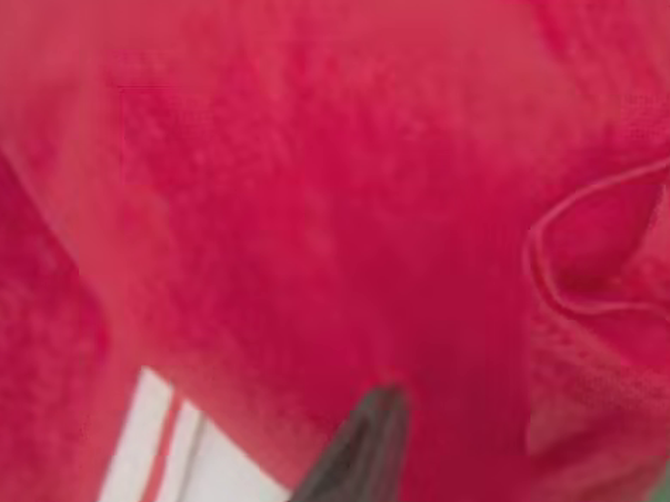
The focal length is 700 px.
- depth of point <50, 35>
- around 15.3 centimetres
- Checking: how far is point <11, 437> from my camera right now?
- around 15.5 centimetres
- What distance is point <100, 401> from the camera at?
- around 15.0 centimetres
- Roughly how far is point <11, 437> from point <30, 38> in the actual scene?
- around 7.8 centimetres
